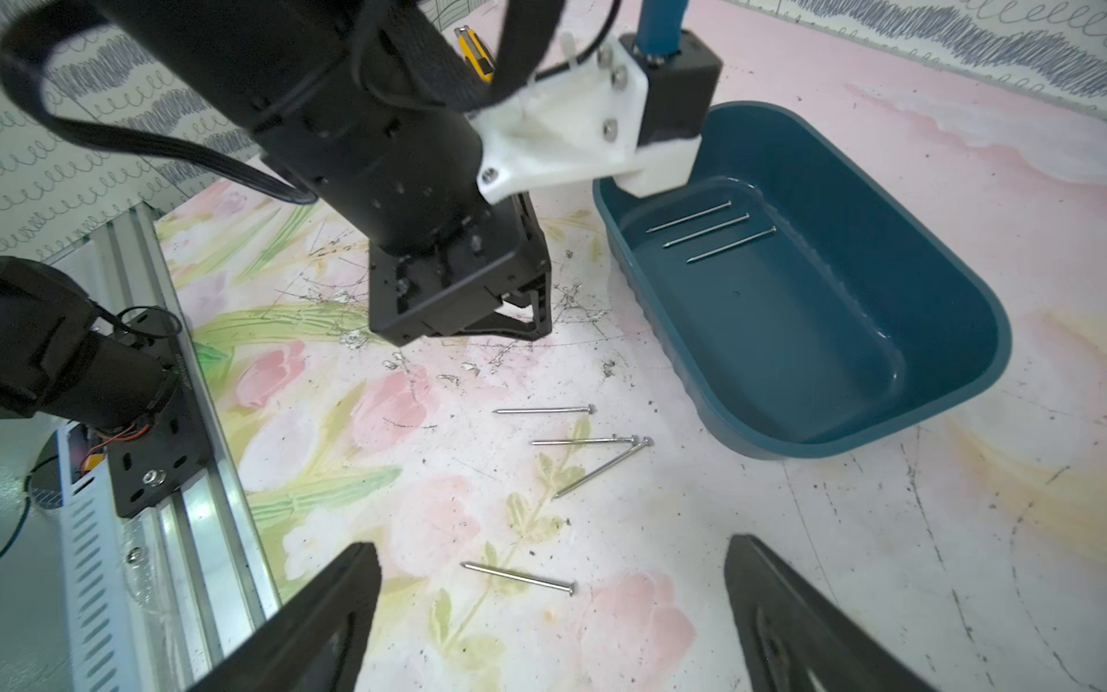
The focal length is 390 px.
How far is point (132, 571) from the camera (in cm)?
28.2
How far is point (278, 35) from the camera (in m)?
0.088
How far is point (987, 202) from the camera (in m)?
0.308
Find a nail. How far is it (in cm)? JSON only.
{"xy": [470, 565], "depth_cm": 25.0}
